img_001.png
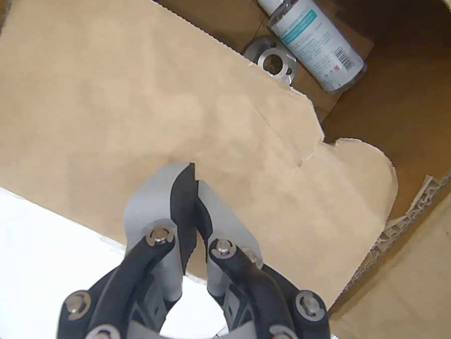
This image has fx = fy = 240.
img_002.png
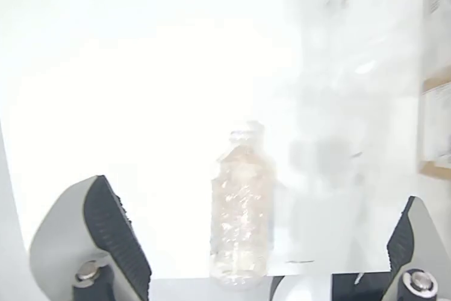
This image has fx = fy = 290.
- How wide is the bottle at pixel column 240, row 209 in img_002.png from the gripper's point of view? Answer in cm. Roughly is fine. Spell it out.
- Seven centimetres.
